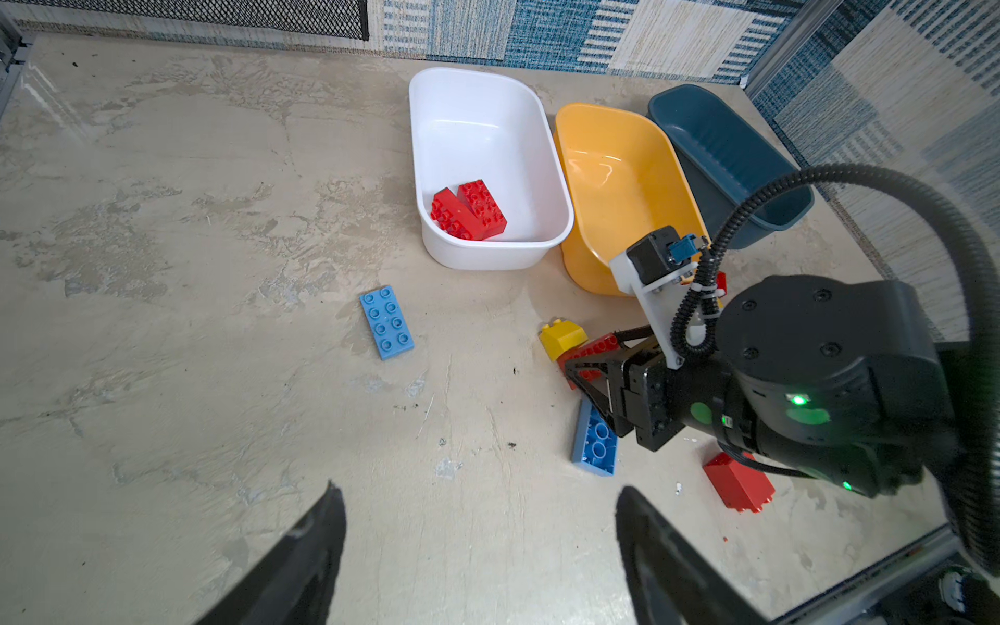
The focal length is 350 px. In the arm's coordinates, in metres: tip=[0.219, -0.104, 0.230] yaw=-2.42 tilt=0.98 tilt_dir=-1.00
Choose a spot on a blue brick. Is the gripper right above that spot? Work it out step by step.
Blue brick: at (394, 339)
Where the gripper would land: (420, 505)
Offset right in the image ≈ -0.034 m
Offset up in the image ≈ 0.127 m
Image right, in the arm's axes = (cos(yaw), sin(yaw)) = (cos(-2.42), sin(-2.42)) = (-0.751, -0.661)
Image up, in the arm's axes = (-sin(yaw), cos(yaw)) = (0.661, -0.751)
Move = offset right × image right + offset up × image up = -0.034 × (-0.751, -0.661) + 0.127 × (0.661, -0.751) = (0.109, -0.073) m
Target = tip + move = (0.219, -0.104) + (0.109, -0.073) = (0.328, -0.177) m
Length of the move = √(0.109² + (-0.073)²) = 0.131 m
Lined up (within 0.02 m)? 0.131 ≥ 0.02, so no
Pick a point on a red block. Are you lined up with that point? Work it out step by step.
Red block: at (745, 489)
Where the gripper would land: (420, 505)
Offset right in the image ≈ 0.289 m
Offset up in the image ≈ 0.009 m
Image right, in the arm's axes = (cos(yaw), sin(yaw)) = (cos(-2.42), sin(-2.42)) = (-0.751, -0.661)
Image up, in the arm's axes = (-sin(yaw), cos(yaw)) = (0.661, -0.751)
Move = offset right × image right + offset up × image up = 0.289 × (-0.751, -0.661) + 0.009 × (0.661, -0.751) = (-0.211, -0.198) m
Target = tip + move = (0.219, -0.104) + (-0.211, -0.198) = (0.008, -0.302) m
Length of the move = √((-0.211)² + (-0.198)²) = 0.289 m
Lined up (within 0.02 m)? 0.289 ≥ 0.02, so no
